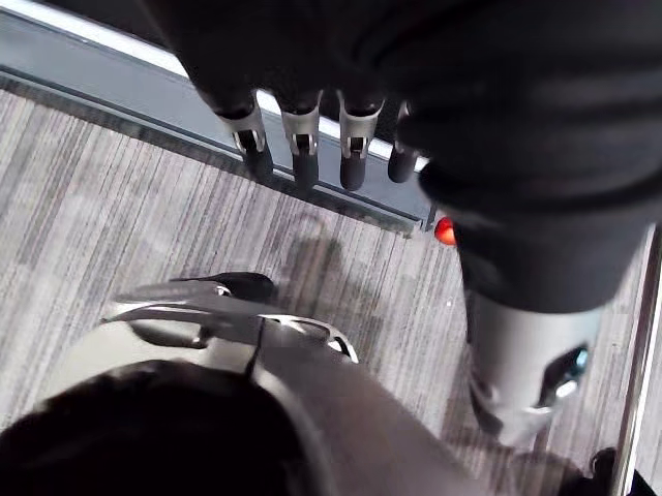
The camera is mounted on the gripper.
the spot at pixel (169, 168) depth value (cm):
55.2
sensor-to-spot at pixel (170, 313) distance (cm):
14.1
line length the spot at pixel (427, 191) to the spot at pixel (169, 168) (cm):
59.2
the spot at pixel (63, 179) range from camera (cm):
52.2
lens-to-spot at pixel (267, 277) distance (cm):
57.1
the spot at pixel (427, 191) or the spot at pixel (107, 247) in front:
spot at pixel (427, 191)
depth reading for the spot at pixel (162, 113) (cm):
42.3
